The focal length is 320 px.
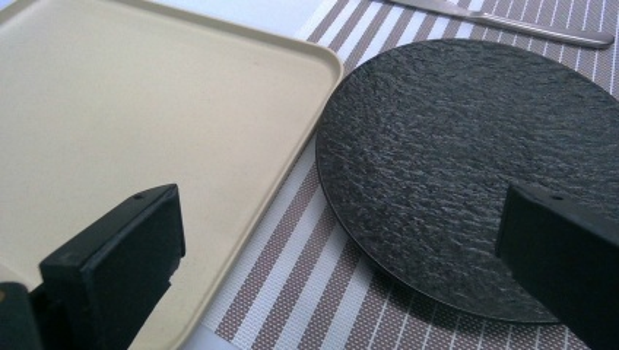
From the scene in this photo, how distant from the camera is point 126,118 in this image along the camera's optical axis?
0.264m

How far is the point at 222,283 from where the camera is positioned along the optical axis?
186 millimetres

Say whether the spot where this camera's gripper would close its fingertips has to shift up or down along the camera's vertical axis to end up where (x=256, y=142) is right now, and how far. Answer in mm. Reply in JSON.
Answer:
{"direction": "up", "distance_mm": 31}

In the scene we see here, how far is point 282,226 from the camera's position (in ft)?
0.683

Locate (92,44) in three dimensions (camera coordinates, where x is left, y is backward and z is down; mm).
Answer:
(218, -318, -131)

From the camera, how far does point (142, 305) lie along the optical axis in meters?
0.072

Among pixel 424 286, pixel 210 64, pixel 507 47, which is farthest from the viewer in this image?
pixel 210 64

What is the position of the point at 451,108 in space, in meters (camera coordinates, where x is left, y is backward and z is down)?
(-0.105, -0.232, -0.048)

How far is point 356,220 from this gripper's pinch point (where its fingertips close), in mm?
77

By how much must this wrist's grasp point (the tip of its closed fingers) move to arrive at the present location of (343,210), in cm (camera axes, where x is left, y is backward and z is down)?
(-1.2, -7.5, 1.5)

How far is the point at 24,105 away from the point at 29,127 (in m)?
0.031

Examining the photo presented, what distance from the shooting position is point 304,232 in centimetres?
20.5

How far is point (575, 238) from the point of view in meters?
0.068

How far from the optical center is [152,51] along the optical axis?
0.305 meters

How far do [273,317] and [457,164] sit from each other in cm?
15.1

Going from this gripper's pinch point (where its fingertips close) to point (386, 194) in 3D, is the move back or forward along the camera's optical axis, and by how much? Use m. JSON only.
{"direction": "forward", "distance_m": 0.085}

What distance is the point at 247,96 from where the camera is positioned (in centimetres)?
26.7

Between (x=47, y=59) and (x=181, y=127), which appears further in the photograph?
(x=47, y=59)

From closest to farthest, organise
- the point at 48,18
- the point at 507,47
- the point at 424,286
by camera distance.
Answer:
the point at 424,286, the point at 507,47, the point at 48,18

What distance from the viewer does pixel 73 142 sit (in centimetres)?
25.5

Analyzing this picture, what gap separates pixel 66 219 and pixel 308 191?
0.560ft

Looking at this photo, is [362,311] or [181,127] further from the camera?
[181,127]

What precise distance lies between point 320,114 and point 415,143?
0.072 m

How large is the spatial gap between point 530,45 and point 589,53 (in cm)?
4.6

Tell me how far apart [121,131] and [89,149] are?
2.7cm

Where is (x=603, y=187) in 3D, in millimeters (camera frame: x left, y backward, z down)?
(-179, -192, 8)

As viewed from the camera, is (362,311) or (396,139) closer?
(362,311)
